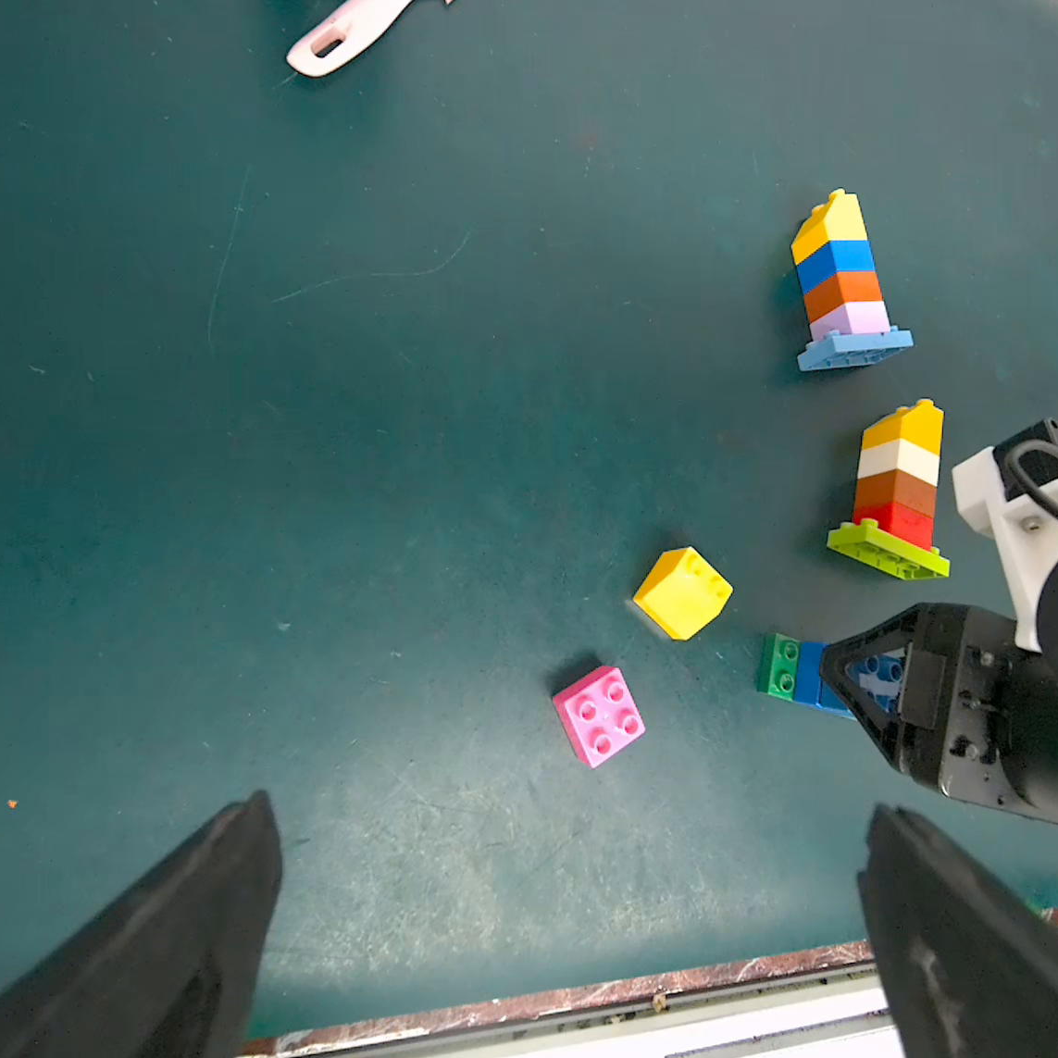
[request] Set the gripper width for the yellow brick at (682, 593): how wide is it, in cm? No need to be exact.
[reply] 4 centimeters or so.
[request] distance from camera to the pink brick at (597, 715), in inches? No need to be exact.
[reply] Around 11 inches.
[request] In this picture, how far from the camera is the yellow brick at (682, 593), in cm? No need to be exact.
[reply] Maybe 30 centimeters.
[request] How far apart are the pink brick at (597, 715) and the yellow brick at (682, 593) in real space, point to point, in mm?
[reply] It's about 68 millimeters.
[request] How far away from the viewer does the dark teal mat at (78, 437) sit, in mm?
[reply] I'd say 255 millimeters.
